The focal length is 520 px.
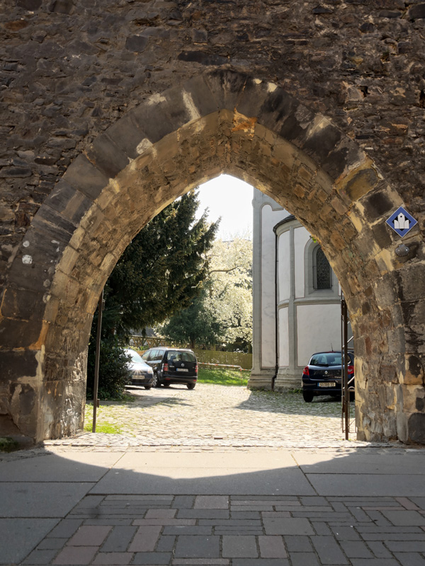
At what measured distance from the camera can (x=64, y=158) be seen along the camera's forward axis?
19.0 ft

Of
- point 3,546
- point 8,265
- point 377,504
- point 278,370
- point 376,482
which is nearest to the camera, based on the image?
point 3,546

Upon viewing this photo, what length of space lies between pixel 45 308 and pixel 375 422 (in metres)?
3.98

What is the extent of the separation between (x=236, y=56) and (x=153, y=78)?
973mm

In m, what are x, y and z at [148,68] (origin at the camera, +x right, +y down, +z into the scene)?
(-0.73, -2.43, 5.94)

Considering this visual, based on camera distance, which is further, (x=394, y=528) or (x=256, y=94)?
(x=256, y=94)

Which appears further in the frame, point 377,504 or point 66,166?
point 66,166

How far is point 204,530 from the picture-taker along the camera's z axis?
2684 millimetres

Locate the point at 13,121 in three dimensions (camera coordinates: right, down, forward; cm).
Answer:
(-223, -181, 588)

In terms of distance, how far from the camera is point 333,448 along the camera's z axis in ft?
17.1

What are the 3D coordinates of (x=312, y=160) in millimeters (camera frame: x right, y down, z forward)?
(1116, -1378, 5887)

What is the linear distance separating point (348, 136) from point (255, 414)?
22.4ft

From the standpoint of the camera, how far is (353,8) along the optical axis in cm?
604

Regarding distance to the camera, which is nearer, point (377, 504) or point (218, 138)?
point (377, 504)

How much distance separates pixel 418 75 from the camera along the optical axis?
592 centimetres

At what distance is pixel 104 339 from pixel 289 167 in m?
8.23

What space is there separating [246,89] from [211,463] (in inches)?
157

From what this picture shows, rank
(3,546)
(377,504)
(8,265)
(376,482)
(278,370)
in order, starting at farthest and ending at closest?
(278,370) > (8,265) > (376,482) > (377,504) > (3,546)

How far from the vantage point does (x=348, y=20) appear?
6.03 m

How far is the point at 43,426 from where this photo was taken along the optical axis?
5.46 metres

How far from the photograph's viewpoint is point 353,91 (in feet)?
19.4

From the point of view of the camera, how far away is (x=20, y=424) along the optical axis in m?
5.22

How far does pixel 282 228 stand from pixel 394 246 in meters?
15.8
